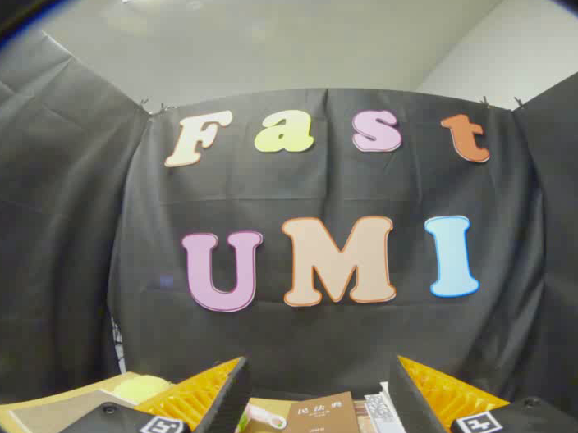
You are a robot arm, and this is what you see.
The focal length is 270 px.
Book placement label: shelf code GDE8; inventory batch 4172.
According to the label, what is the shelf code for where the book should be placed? The shelf code for the book is GDE8.
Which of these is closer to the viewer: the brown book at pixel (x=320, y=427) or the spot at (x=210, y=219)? the brown book at pixel (x=320, y=427)
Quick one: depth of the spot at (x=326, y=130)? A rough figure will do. approximately 102 cm
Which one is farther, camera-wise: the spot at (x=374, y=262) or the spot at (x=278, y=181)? the spot at (x=278, y=181)
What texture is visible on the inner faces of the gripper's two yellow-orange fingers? Ridged, with raised lines
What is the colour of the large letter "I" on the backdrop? Light blue
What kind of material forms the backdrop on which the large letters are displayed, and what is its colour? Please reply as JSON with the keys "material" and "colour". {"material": "fabric", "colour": "black"}
